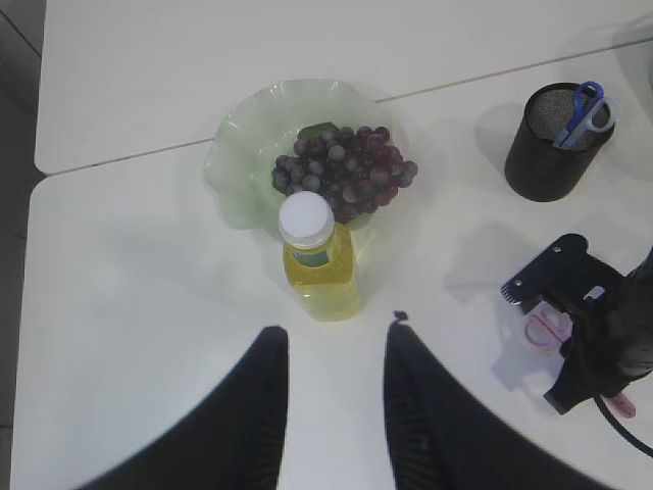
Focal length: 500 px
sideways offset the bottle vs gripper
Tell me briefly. 1.1 centimeters left, approximately.
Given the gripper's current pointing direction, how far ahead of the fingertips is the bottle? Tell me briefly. The bottle: 25.7 centimeters.
